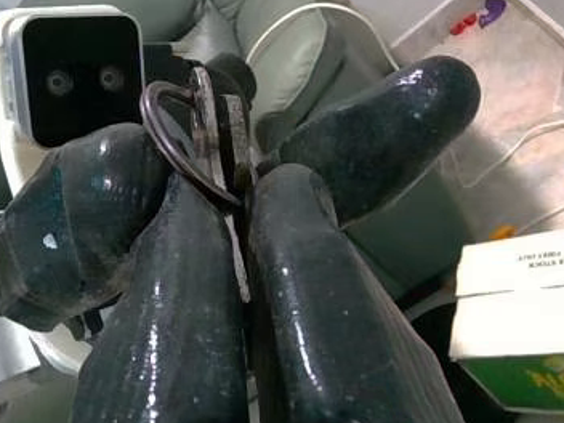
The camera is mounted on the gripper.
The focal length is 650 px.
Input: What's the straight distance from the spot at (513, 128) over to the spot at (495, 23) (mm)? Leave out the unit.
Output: 317
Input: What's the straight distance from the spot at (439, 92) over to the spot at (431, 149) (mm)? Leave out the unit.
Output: 12
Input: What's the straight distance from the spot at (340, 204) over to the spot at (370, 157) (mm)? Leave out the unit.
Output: 11
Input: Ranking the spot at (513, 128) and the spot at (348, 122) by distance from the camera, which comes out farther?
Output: spot at (513, 128)
